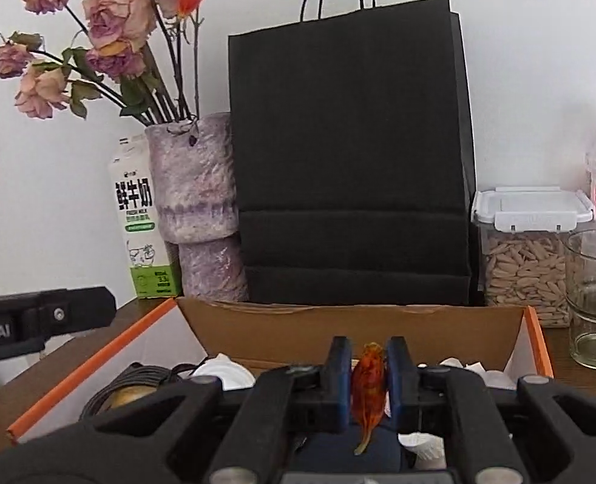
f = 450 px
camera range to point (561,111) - 0.42 meters.
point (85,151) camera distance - 0.77 meters.
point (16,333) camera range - 0.12 meters.
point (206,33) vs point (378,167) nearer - Point (378,167).
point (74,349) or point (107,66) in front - Point (107,66).
